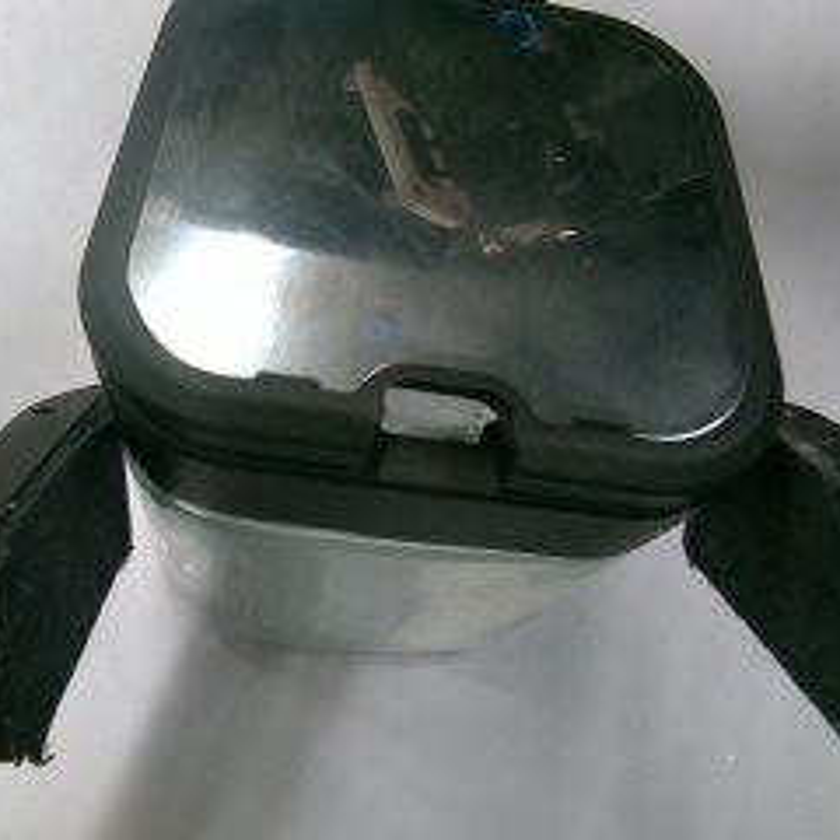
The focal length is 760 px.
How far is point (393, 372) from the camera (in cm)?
6.7
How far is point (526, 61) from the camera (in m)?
0.087
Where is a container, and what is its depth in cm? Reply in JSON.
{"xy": [421, 299], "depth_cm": 7.2}
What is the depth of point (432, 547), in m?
0.089
